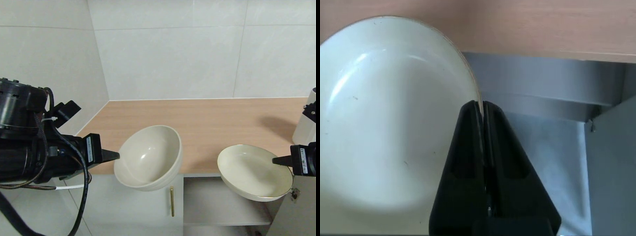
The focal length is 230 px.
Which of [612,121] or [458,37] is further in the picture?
[612,121]

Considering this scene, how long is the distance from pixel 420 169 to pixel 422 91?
0.182ft

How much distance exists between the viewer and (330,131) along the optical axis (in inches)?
6.59

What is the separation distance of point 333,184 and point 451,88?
0.110 m

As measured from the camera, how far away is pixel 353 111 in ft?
0.556

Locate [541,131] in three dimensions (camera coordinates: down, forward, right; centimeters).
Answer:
(5.7, 97.0, 26.1)

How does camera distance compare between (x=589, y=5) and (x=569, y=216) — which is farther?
(x=569, y=216)

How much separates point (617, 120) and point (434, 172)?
1.545 feet

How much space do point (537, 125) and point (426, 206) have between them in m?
0.870

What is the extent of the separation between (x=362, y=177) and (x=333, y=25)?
238 mm

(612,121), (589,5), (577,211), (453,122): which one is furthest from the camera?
(577,211)

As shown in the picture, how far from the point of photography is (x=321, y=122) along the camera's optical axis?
0.166 meters

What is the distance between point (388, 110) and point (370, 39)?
0.052m

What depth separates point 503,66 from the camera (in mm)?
622

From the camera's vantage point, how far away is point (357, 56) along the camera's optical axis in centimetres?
16.5

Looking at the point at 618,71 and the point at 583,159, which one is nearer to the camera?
the point at 618,71

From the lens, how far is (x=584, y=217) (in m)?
0.892

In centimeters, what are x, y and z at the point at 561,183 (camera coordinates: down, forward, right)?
(25.7, 92.7, 32.7)

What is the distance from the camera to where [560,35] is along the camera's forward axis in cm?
23.2

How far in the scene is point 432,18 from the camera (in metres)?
0.265

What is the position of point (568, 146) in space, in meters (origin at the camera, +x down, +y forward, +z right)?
(0.113, 0.939, 0.359)

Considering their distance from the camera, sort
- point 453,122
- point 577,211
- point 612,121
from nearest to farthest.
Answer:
point 453,122, point 612,121, point 577,211

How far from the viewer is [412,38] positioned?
15.3 cm
